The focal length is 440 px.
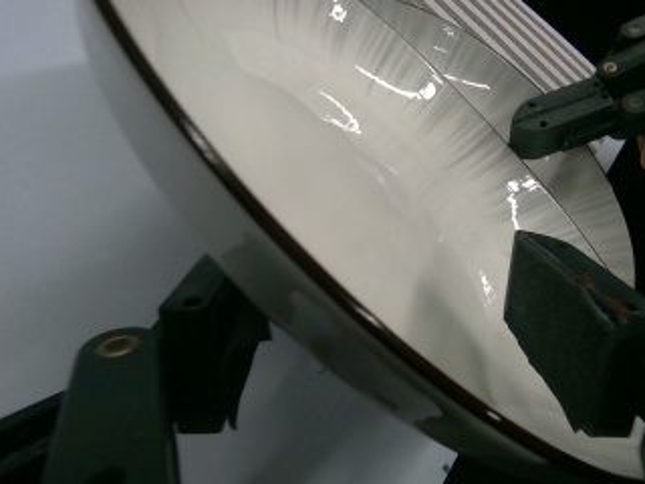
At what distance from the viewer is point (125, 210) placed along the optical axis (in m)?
0.144

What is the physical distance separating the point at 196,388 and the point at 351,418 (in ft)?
0.258

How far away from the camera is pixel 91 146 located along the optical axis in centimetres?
15.1

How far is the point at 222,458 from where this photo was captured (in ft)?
0.387

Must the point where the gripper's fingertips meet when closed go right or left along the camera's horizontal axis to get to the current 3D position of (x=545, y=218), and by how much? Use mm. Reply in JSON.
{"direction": "right", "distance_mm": 85}

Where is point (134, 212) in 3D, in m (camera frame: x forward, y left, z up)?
(0.145, 0.061, 0.010)

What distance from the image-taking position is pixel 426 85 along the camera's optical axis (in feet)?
0.652

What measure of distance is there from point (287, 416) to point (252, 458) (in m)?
0.015

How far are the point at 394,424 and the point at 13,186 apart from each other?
5.47 inches

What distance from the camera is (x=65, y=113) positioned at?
153 mm

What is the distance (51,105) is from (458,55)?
174mm

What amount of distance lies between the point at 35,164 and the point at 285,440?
0.115 meters

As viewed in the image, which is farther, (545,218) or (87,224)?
(545,218)

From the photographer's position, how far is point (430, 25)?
0.206 metres

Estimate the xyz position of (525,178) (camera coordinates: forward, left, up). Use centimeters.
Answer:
(19.9, -9.5, 3.0)

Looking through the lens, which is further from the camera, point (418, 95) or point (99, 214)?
point (418, 95)

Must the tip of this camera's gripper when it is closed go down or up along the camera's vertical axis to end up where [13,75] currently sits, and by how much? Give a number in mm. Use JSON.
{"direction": "up", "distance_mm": 63}

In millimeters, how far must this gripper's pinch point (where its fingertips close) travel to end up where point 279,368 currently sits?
51

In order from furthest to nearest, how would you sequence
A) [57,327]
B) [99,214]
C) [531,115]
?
1. [531,115]
2. [99,214]
3. [57,327]

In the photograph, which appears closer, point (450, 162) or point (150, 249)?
point (150, 249)

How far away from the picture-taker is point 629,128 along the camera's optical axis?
17.1 cm

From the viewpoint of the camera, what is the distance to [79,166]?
146mm

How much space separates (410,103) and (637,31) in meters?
0.099

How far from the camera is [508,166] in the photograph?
19.9 cm

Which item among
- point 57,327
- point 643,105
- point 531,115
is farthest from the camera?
point 531,115

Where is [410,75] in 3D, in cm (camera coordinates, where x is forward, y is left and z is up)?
(19.8, -4.0, 7.6)

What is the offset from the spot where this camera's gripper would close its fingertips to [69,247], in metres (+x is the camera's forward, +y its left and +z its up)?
(0.020, 0.090, 0.005)
